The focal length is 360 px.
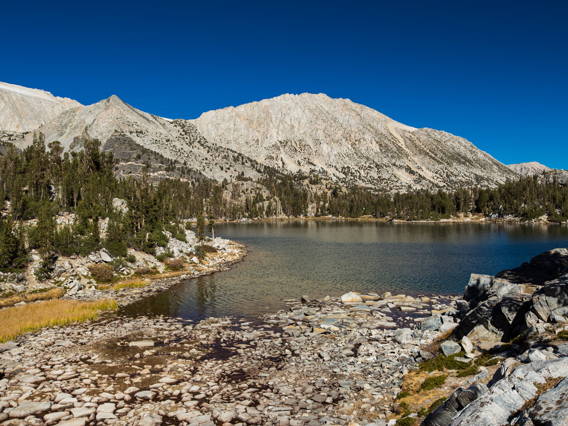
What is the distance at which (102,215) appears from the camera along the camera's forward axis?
184ft

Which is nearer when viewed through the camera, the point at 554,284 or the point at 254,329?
the point at 554,284

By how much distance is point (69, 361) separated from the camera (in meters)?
19.5

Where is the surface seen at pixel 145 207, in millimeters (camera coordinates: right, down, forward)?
(-22045, -933, 56834)

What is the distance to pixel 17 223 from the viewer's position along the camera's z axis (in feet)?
151

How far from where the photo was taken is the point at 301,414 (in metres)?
14.4

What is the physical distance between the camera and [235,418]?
46.5 feet

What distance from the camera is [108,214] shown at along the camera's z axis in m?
55.8

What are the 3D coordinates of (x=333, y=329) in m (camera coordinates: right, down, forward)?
(3.63, 8.44, 25.96)

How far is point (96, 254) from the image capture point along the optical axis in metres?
45.9

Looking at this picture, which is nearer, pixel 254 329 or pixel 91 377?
pixel 91 377

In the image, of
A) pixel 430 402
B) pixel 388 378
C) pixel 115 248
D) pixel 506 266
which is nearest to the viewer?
pixel 430 402

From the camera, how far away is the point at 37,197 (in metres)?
59.6

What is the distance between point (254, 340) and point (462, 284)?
32.0m

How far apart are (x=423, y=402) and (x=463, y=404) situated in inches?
127

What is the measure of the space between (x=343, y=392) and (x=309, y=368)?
3.17 meters

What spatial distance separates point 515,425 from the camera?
329 inches

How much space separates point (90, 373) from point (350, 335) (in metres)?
15.8

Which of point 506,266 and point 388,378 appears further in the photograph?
point 506,266

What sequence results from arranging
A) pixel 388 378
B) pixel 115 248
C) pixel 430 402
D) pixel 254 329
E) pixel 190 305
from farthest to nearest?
1. pixel 115 248
2. pixel 190 305
3. pixel 254 329
4. pixel 388 378
5. pixel 430 402

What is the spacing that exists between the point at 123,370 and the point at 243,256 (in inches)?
2095

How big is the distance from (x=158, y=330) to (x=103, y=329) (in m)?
3.94

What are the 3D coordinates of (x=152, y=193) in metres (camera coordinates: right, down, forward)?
(-22.74, -3.32, 61.80)
